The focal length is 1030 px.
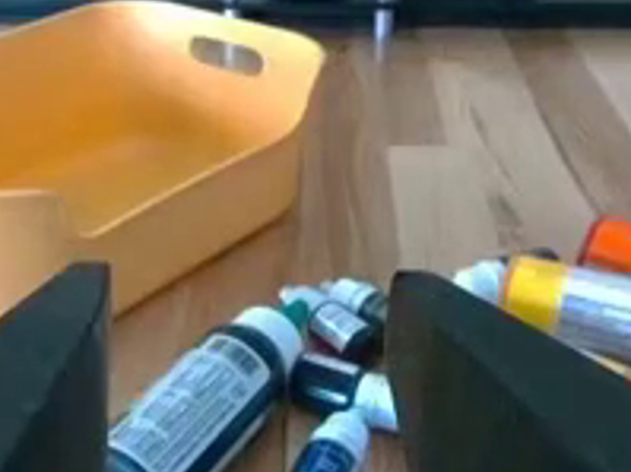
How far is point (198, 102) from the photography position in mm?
548

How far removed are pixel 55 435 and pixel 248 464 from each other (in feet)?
0.925

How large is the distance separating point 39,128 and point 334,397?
0.836 feet

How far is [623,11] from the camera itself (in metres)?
0.763

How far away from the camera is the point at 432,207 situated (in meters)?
0.512

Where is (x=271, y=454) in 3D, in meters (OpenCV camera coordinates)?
(-0.016, 0.073, 0.352)

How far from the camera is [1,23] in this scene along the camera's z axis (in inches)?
30.13

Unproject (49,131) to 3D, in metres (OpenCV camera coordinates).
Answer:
(-0.144, -0.056, 0.539)

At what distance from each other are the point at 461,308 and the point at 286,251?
1.234 feet

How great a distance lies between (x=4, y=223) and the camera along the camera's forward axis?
35.1cm

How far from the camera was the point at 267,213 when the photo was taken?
0.483 meters

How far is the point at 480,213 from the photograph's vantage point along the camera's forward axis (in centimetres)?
50.7

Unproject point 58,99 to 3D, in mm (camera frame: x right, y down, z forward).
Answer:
(-140, -74, 542)

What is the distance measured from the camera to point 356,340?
391 mm

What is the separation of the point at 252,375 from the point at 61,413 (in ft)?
0.883

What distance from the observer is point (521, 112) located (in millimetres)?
616

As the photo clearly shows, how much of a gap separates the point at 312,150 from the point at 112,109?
114mm

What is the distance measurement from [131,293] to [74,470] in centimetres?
34.2
